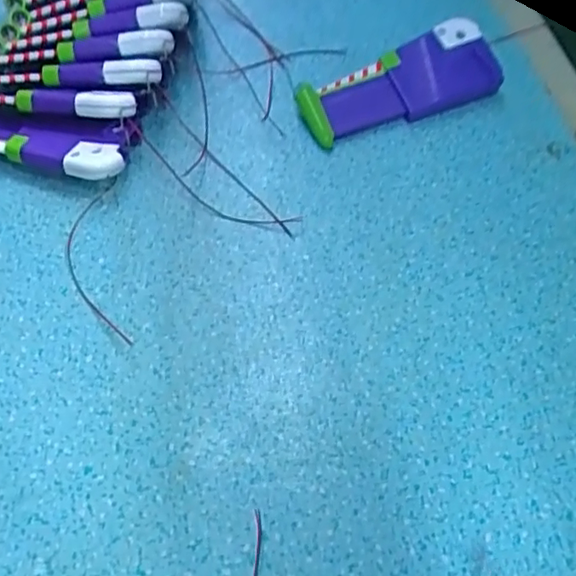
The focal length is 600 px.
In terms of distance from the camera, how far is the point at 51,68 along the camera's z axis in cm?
33.9

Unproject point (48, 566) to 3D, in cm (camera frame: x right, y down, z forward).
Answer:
(-9.2, 10.7, 23.2)

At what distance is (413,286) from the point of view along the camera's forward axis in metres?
0.294

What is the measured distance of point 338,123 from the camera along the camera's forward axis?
0.353m

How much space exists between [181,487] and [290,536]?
0.048 meters

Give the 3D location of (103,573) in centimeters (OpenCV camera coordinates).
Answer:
(-7.0, 10.9, 23.0)

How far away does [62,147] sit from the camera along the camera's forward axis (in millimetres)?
327

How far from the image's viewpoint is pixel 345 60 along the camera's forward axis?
0.396m

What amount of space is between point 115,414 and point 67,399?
0.024 m

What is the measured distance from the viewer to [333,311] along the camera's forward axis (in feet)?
0.945

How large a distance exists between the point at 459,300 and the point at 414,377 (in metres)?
0.049

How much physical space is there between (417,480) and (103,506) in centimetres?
12.7

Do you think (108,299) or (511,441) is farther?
(108,299)

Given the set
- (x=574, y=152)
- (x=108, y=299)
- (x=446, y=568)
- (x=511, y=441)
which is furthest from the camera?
(x=574, y=152)

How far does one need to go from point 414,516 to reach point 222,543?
0.248 ft

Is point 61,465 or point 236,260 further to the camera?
point 236,260

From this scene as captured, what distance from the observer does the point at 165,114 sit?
0.365 metres

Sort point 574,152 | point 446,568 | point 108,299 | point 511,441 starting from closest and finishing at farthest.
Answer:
point 446,568, point 511,441, point 108,299, point 574,152

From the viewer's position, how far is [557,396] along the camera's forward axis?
262 millimetres

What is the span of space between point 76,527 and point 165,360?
77 millimetres

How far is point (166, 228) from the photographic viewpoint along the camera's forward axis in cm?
31.9

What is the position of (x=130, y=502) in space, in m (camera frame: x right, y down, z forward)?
(-0.064, 0.087, 0.244)
